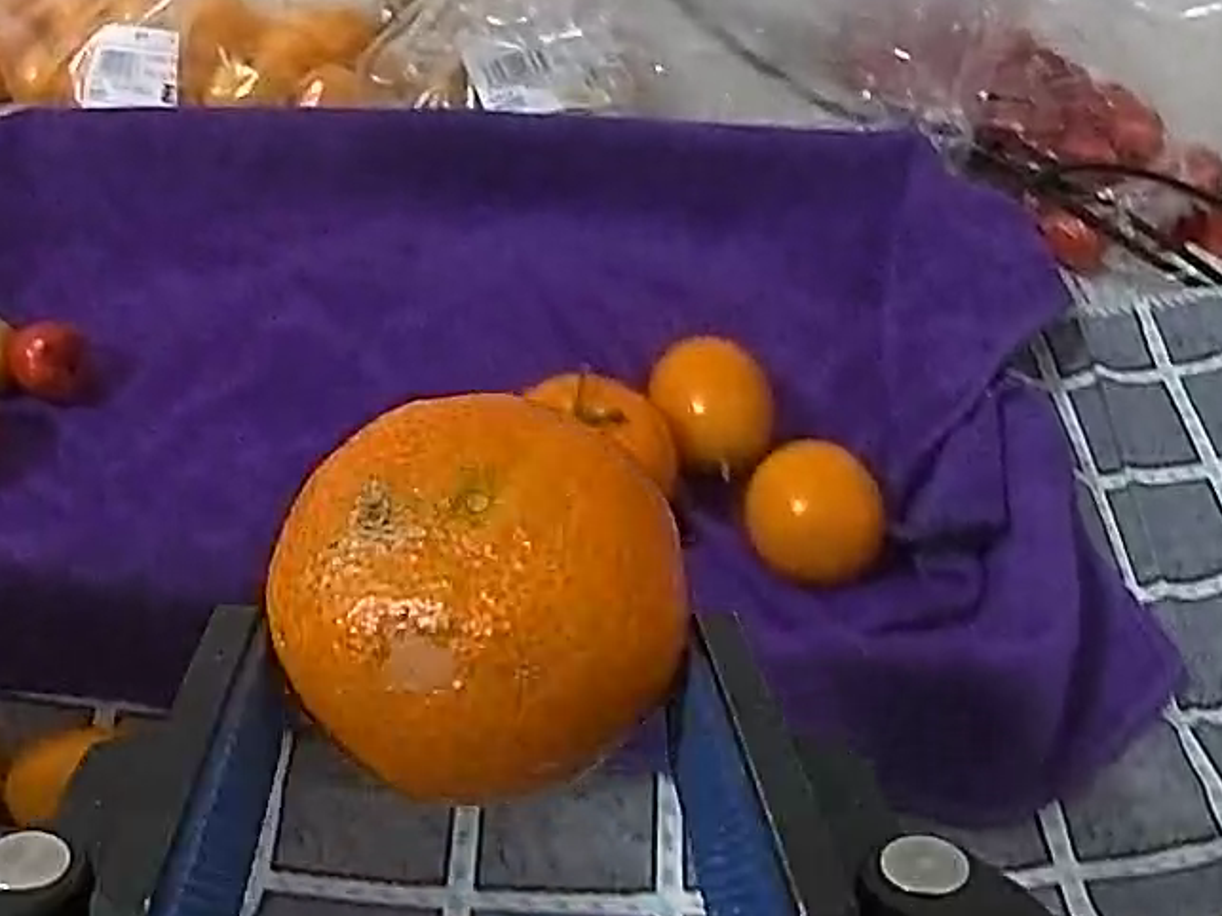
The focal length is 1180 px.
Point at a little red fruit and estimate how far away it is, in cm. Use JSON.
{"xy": [46, 360], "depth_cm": 31.9}
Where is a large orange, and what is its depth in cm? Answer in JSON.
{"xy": [477, 574], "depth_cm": 10.2}
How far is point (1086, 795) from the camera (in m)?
0.218
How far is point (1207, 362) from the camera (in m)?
0.310
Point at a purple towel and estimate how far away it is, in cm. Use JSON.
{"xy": [267, 282], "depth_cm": 37.1}
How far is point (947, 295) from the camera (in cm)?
30.9
